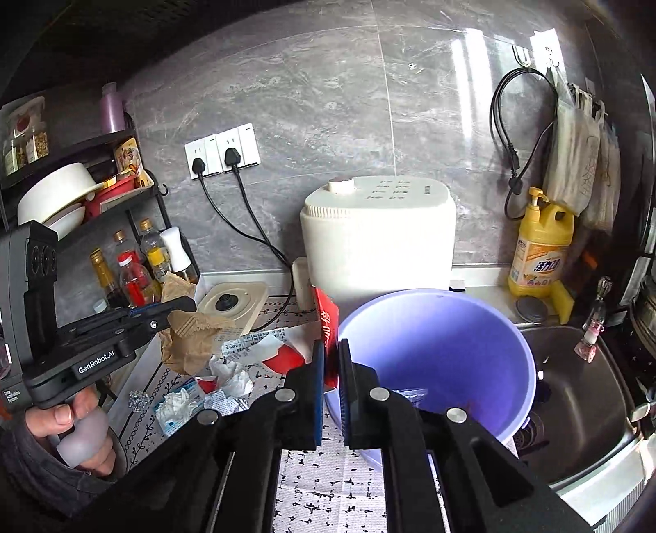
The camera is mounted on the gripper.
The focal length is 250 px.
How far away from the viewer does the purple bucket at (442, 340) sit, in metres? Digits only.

0.277

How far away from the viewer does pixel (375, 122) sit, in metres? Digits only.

0.381

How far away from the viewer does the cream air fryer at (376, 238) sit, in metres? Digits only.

0.262

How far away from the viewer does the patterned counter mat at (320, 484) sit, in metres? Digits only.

0.236

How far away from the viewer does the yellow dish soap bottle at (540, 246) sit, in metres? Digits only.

0.363

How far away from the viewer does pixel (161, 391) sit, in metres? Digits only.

0.370

